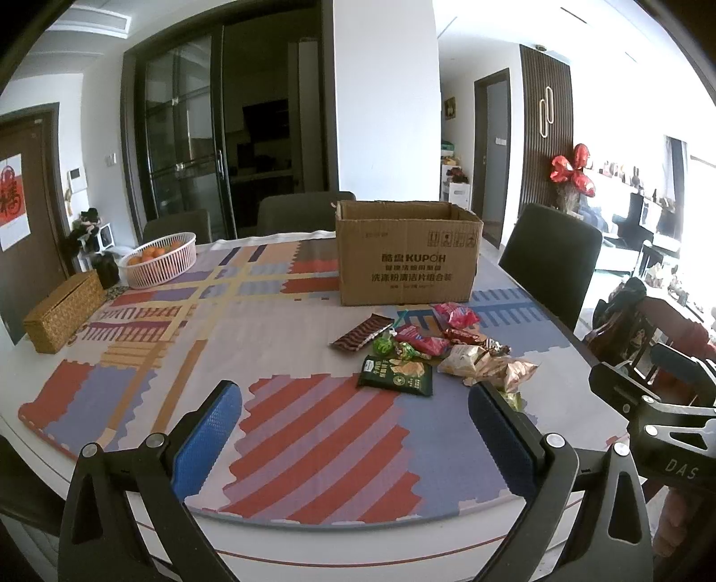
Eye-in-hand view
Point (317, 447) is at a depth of 24.7 centimetres.
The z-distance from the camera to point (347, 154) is 138.7 centimetres.
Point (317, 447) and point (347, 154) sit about 150.9 centimetres from each other.
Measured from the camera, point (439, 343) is 35.6 centimetres away.
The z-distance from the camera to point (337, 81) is 115.0 centimetres.
